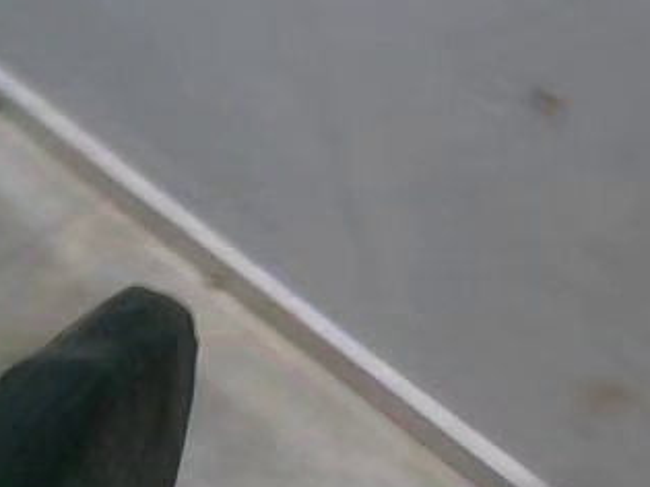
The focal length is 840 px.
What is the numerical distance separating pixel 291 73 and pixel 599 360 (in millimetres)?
225

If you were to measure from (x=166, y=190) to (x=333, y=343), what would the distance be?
0.23m

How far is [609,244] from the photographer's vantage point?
0.35m

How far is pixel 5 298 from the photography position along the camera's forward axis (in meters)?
0.90

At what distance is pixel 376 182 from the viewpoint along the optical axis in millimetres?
476

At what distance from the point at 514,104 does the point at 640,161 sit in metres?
0.06

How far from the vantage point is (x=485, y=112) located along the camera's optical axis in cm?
35.3

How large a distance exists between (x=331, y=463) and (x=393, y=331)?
0.559ft

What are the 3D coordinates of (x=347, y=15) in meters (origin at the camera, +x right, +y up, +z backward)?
(0.011, 0.102, -0.380)

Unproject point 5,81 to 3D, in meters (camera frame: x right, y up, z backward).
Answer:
(-0.344, 0.175, -0.947)

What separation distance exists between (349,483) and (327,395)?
86 mm

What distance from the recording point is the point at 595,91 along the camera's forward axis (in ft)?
0.96

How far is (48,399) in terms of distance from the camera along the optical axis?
0.242 feet

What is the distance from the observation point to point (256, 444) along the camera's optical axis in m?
0.75

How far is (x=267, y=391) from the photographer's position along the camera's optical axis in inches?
30.74

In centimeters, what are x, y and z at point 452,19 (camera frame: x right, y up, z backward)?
(5.0, 8.7, -32.6)

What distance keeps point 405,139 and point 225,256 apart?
395mm

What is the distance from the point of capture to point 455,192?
420 millimetres
